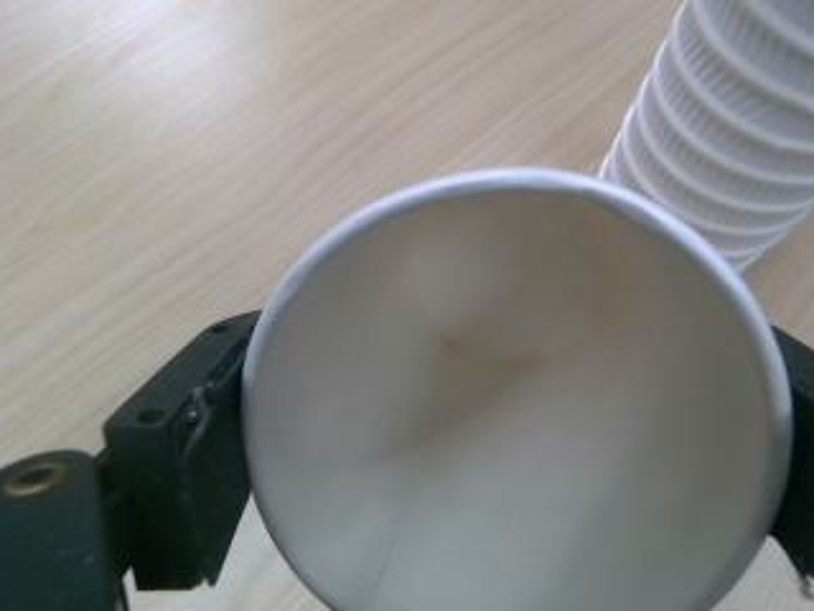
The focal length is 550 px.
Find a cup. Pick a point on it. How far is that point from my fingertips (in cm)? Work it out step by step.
Where the fingertips would meet: pixel (477, 342), depth ~ 11.4 cm
Cup: pixel (517, 388), depth ~ 13.1 cm
Ahead = object depth - fingertip depth = 13.1 - 11.4 = 1.7 cm
Right of the fingertips ~ 1.1 cm
Down from the fingertips ~ 1.2 cm
Total distance = sqrt(ahead**2 + right**2 + down**2) = sqrt(1.7**2 + 1.1**2 + 1.2**2) = 2.4 cm
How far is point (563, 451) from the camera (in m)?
0.108
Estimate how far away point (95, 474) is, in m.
0.063
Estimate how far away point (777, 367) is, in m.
0.070
